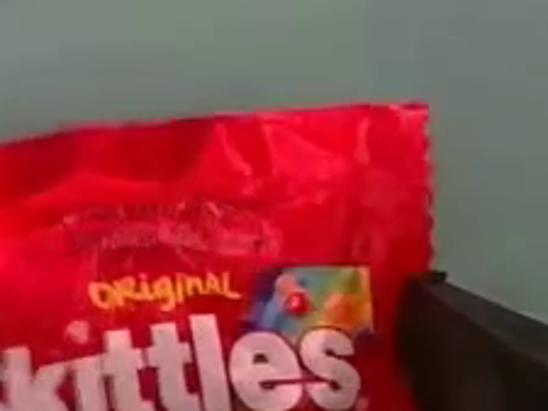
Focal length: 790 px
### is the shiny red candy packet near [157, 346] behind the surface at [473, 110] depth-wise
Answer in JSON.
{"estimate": false}

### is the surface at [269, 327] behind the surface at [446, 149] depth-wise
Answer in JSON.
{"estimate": false}

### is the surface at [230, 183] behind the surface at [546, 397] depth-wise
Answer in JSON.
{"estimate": true}

